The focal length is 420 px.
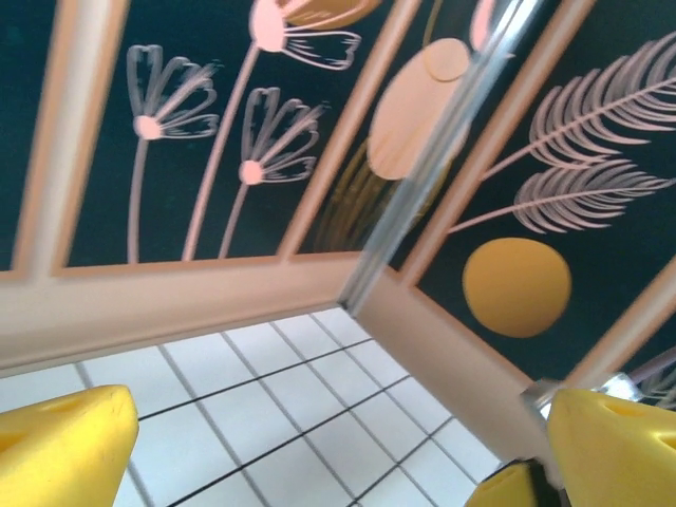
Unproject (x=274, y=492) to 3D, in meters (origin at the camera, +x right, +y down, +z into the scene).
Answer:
(-0.067, 0.256, 0.449)

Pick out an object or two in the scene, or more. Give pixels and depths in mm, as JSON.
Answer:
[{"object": "dark flower-painted wall panels", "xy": [211, 137], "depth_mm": 460}, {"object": "metal corner post", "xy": [444, 148], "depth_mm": 780}]

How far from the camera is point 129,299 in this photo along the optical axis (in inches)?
20.07

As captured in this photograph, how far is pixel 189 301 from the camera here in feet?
1.940

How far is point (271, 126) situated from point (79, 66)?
0.217 meters

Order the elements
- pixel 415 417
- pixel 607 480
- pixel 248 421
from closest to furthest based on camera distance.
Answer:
pixel 607 480
pixel 248 421
pixel 415 417

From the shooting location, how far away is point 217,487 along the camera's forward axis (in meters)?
0.425

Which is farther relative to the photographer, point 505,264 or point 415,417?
point 505,264

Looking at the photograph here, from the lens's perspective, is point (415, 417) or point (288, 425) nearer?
point (288, 425)

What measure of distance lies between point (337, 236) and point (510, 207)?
12.20 inches

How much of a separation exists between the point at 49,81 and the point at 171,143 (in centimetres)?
12.0

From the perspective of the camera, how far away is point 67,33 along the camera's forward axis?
0.317 metres

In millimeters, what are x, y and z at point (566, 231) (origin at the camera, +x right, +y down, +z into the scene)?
(378, -39, 680)

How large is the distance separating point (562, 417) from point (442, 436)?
632mm

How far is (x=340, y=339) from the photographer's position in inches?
29.93

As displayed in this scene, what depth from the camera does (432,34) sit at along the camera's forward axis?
61.1 centimetres

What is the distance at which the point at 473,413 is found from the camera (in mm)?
777

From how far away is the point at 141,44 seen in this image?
35.6cm
